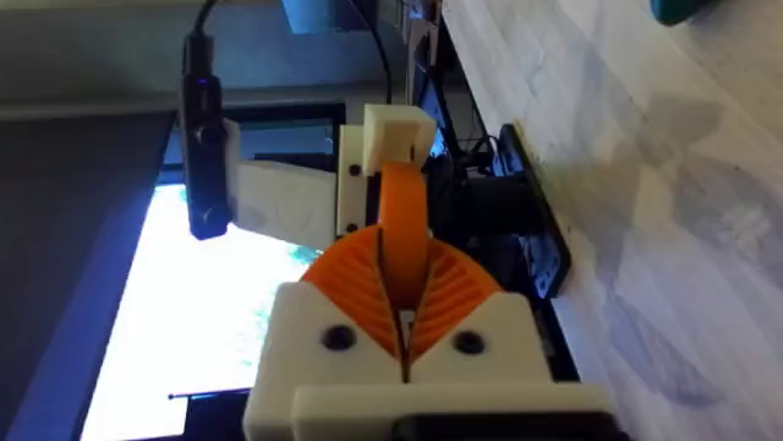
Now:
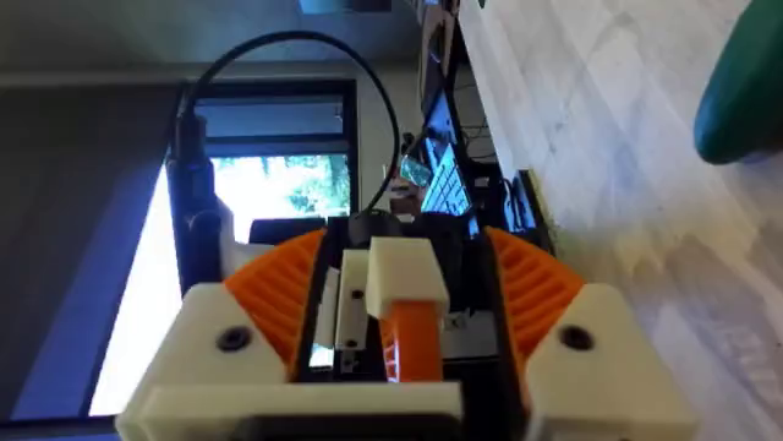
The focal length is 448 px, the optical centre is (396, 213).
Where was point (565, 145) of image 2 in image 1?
[544, 81]
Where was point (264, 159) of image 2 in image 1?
hidden
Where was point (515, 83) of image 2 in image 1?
[496, 47]
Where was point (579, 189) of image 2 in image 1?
[559, 117]
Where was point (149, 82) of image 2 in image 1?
[141, 111]
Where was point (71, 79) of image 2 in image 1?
[63, 110]
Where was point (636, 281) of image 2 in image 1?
[614, 176]
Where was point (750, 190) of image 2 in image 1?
[701, 44]
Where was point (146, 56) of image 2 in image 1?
[138, 86]
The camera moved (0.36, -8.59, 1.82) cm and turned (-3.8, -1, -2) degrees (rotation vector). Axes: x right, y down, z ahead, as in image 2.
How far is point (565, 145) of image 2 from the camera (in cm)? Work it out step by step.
In image 1: (544, 81)
Lens distortion: small
With the camera's turn undone = (544, 81) rotated by (3.8, 1, 2) degrees = (561, 53)
Disparity in y = 53 - 145 = -92 px
Pixels from centre = 53 - 213 = -160 px
Depth = (focal length * move down - pixels from centre * move ahead) / disparity = (448 * (-8.59) - (-160) * 1.82) / (-92) = (-3848.32 - (-291.2)) / (-92) = -3557.12 / (-92) = 38.7 cm
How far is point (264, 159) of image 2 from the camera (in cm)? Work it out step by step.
In image 1: hidden, so can't triangulate
Estimated depth: about 321.9 cm
